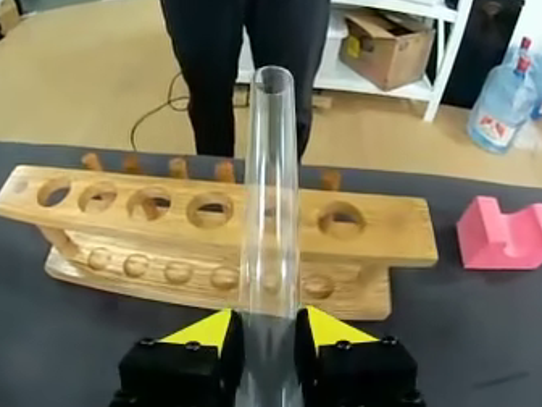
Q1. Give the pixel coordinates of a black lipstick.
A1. Can't see any black lipstick

Q2. What's the camera's distance to the wooden rack located at (157, 217) (centimetres)?
A2. 15.5

Q3. Point (423, 97) — depth (centimetres)?
A3. 143.1

Q4. Point to a pink block, then give the depth in centimetres.
A4. (507, 233), 20.2 centimetres

